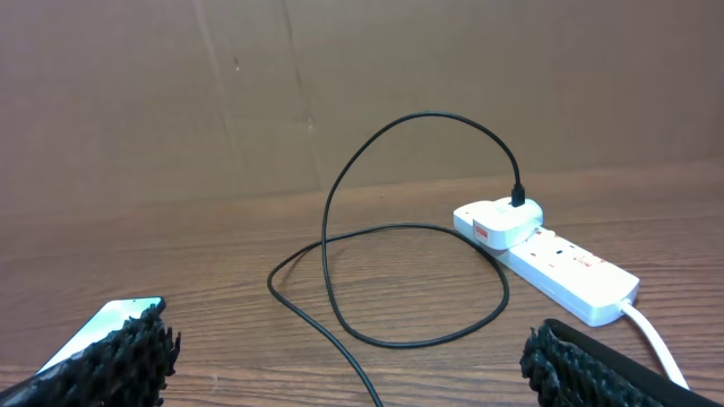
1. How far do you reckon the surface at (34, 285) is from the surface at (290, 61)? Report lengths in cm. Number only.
48.6
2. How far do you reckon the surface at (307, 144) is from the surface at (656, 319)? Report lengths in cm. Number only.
50.9
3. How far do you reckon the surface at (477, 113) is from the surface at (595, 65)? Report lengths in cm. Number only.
17.3
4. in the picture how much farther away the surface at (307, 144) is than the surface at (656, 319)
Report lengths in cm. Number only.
32.6
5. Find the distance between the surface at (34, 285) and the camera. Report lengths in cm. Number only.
50.5
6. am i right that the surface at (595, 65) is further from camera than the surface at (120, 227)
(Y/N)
N
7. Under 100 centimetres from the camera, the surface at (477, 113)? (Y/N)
Y
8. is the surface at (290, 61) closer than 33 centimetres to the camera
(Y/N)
N
